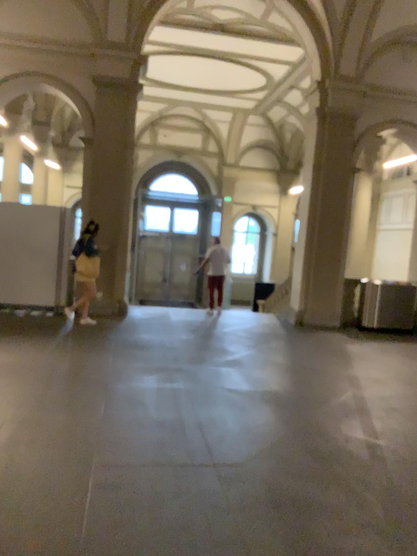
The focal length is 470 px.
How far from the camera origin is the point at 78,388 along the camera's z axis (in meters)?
4.45

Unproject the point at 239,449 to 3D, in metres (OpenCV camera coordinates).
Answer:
(0.22, 1.28, 3.47)

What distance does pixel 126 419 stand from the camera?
3.86m

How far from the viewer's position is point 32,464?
3.01m

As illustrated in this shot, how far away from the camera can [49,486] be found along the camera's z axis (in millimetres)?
2775

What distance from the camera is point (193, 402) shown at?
4.38m

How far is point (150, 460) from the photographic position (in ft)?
10.5

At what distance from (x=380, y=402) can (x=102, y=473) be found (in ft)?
9.98

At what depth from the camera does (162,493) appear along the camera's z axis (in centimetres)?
281

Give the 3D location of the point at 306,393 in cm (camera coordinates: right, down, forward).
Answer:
(101, 121, 489)

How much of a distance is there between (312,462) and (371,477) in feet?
1.31

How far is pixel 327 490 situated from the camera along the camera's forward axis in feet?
9.78

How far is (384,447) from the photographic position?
12.2 ft

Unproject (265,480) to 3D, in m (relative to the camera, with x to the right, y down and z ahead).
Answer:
(0.36, 1.32, 3.05)
